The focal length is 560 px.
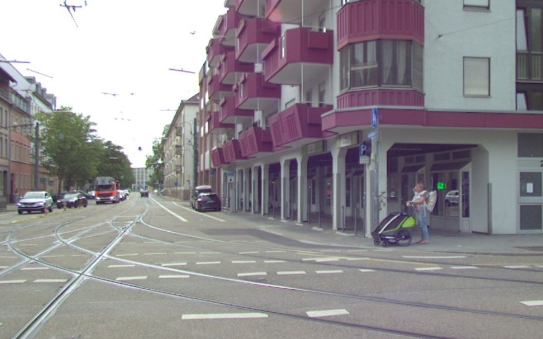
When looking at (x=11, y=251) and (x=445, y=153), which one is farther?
(x=445, y=153)

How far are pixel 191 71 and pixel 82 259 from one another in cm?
2431

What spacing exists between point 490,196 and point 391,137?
3803 millimetres

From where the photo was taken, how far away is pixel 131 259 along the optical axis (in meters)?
11.7

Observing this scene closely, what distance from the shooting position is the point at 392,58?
1692 centimetres

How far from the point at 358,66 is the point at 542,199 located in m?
7.49

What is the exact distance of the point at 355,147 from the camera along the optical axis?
1984 centimetres

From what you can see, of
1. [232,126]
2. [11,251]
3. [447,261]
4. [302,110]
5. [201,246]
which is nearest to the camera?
[447,261]

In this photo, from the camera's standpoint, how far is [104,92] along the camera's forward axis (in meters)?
22.9

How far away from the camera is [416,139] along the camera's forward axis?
57.6 feet

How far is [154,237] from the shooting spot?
1784 cm

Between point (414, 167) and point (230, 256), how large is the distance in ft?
41.7

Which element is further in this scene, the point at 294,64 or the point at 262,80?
the point at 262,80

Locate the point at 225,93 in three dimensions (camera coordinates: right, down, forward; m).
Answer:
(-3.51, -5.80, 44.22)

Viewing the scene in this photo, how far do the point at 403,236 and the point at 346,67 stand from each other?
5968 mm

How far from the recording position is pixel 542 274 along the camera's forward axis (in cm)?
887

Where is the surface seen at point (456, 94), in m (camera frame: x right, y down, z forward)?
(6.03, -2.37, 17.80)

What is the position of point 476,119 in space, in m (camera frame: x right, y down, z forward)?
(6.30, -1.48, 16.77)

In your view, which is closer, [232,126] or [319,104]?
[319,104]

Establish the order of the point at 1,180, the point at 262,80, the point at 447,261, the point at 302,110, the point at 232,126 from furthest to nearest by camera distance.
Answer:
the point at 1,180 > the point at 232,126 > the point at 262,80 > the point at 302,110 > the point at 447,261

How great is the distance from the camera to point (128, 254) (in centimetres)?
1284

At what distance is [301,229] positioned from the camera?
21804mm

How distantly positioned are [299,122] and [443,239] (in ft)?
24.0
